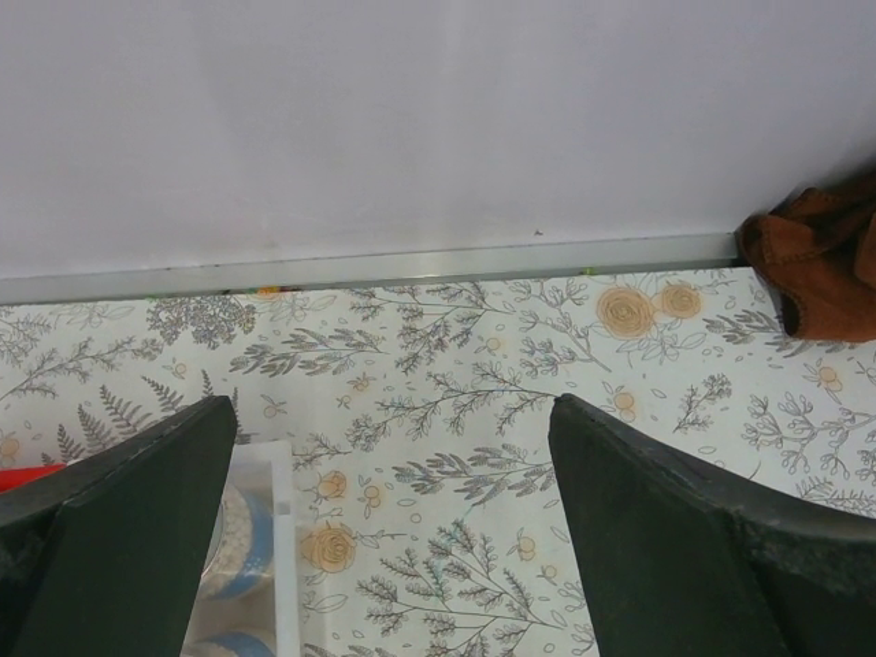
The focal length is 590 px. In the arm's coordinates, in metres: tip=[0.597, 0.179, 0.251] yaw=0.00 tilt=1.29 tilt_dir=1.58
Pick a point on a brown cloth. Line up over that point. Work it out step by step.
Brown cloth: at (858, 252)
Where the gripper would land: (411, 520)
Error right in the image ≈ 0.292 m
Error up in the image ≈ 0.155 m
Image right, in the arm's axes = (cos(yaw), sin(yaw)) = (cos(0.00), sin(0.00)) = (1.000, 0.000)
Image up, in the arm's axes = (-sin(yaw), cos(yaw)) = (0.000, 1.000)
Move = error right · image right + error up · image up = 0.292 · (1.000, 0.000) + 0.155 · (0.000, 1.000) = (0.292, 0.155) m
Target = tip + move = (0.597, 0.179) + (0.292, 0.155) = (0.889, 0.334) m
Length of the move = √(0.292² + 0.155²) = 0.331 m
Already lined up (within 0.02 m)? 0.331 ≥ 0.02, so no
